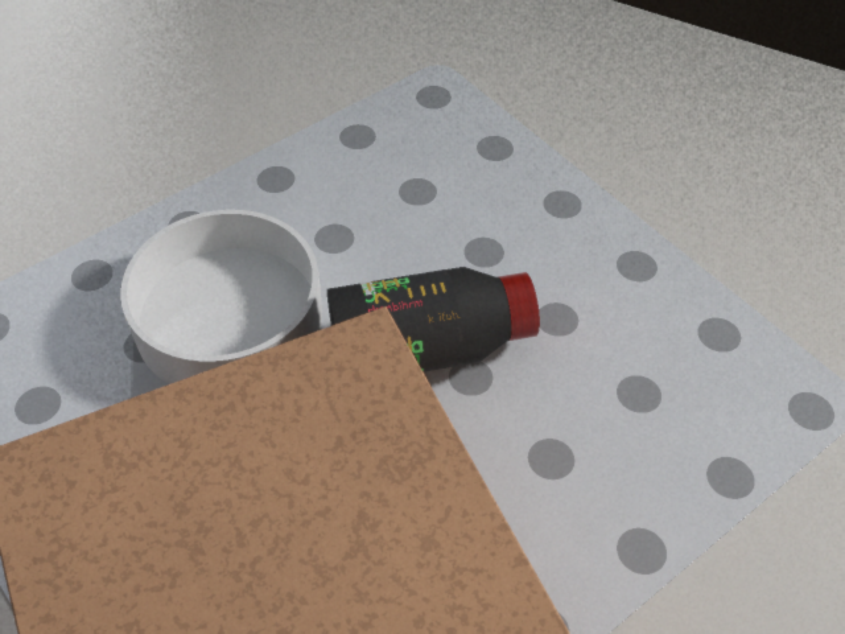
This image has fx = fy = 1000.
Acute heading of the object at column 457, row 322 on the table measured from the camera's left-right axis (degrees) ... 12°
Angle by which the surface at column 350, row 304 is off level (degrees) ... 0°
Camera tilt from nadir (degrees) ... 38°
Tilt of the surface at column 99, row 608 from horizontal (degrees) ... 0°
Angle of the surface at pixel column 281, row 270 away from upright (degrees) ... 90°
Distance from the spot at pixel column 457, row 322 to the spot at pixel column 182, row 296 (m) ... 0.14 m
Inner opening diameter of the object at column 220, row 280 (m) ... 0.08 m
